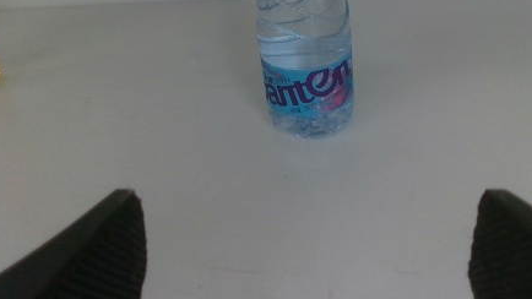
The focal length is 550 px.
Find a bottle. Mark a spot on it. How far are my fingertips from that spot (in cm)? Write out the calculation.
Where the fingertips would meet: at (312, 226), depth ≈ 11.9 cm
Bottle: at (303, 27), depth ≈ 35.6 cm
Forward = object depth - fingertip depth = 35.6 - 11.9 = 23.7 cm
Right of the fingertips ≈ 0.8 cm
Down from the fingertips ≈ -6.5 cm
Distance = sqrt(forward^2 + right^2 + down^2) = sqrt(23.7^2 + 0.8^2 + (-6.5)^2) = 24.6 cm
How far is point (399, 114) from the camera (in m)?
0.42
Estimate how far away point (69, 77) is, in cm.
53.0
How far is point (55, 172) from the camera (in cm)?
40.7
